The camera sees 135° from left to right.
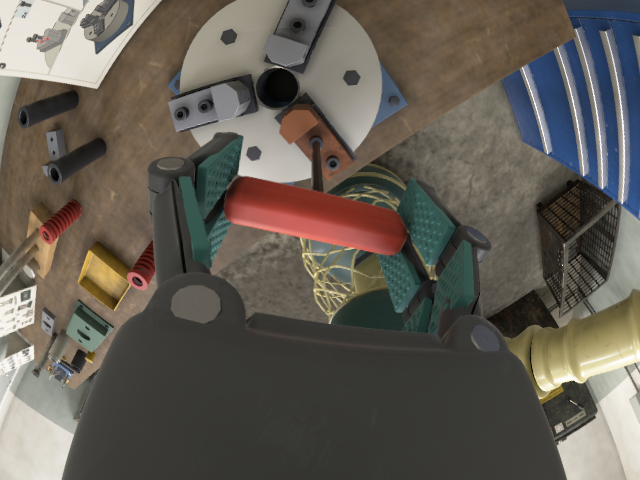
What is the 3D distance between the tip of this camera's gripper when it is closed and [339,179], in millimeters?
272

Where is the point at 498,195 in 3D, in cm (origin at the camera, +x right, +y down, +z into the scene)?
(100.3, -25.0, 128.1)

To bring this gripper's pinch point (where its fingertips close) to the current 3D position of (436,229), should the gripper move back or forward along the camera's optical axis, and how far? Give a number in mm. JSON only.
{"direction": "back", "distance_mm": 27}

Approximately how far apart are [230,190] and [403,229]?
78mm

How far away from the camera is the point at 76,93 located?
0.266 m

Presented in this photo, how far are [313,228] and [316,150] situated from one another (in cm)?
10.6

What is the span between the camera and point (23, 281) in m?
0.519

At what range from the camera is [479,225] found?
1.395 meters

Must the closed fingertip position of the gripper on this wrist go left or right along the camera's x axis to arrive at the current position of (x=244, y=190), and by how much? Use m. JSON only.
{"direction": "left", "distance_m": 0.030}

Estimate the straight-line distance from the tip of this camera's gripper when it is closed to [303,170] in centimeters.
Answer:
17.5

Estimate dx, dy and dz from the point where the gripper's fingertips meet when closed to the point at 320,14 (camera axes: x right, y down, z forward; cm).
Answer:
(0.1, -17.5, 4.4)

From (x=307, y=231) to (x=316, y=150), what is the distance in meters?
0.106

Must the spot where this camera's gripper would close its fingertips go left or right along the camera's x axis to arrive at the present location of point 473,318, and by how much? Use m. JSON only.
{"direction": "right", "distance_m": 0.035}

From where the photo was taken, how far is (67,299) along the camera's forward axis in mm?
556

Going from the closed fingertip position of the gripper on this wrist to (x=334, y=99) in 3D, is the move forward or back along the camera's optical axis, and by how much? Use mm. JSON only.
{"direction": "forward", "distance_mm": 118}

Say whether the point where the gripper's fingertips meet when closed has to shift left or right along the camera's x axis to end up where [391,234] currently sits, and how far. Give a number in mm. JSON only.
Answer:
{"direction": "right", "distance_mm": 33}

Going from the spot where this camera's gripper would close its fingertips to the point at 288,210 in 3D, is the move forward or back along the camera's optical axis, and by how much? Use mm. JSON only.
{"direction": "back", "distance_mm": 19}

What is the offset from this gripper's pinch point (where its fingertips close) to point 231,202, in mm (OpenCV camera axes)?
(-35, -1, -22)

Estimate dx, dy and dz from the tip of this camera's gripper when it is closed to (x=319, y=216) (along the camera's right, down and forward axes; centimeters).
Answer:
(0.1, 0.4, -1.6)

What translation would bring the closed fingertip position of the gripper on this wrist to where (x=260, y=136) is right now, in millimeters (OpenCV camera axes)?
(-62, -95, 138)
